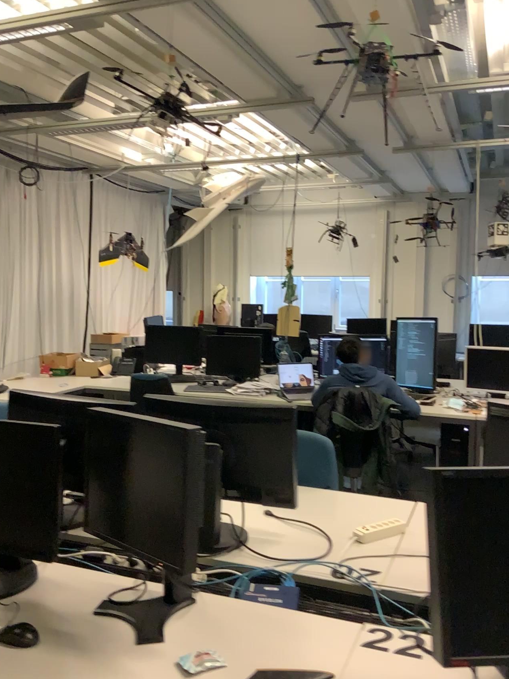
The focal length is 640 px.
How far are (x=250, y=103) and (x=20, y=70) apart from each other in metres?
1.53

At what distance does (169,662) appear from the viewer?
4.71ft

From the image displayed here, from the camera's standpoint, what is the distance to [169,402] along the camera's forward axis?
7.42 ft

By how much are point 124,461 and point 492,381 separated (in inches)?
152

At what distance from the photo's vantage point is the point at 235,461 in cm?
212

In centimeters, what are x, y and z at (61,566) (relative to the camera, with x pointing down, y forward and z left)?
(68, 192, 58)

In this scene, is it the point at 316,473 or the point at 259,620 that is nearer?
the point at 259,620

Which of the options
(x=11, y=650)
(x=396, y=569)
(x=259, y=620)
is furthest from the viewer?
(x=396, y=569)

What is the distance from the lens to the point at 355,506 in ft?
7.98

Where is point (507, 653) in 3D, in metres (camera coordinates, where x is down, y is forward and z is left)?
(0.59, 1.19, -0.47)

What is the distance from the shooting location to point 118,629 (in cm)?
157

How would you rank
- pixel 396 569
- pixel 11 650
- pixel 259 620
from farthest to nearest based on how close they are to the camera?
pixel 396 569 → pixel 259 620 → pixel 11 650

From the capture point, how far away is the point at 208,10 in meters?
2.96

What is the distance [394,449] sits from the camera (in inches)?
180

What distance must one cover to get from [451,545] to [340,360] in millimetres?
3242

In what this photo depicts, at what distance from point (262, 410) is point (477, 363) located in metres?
3.29

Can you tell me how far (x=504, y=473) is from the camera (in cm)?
127

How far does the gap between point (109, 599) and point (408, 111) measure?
3.76 m

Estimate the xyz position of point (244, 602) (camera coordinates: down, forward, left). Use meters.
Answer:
(0.71, 1.73, 0.03)

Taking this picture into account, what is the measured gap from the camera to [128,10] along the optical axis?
2.82 m

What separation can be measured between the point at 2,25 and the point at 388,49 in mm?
1967

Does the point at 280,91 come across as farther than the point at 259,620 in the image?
Yes
